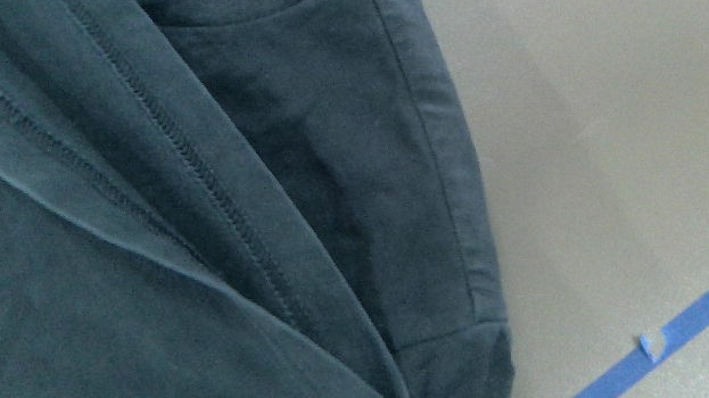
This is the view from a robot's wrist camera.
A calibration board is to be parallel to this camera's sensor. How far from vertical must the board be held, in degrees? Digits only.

89

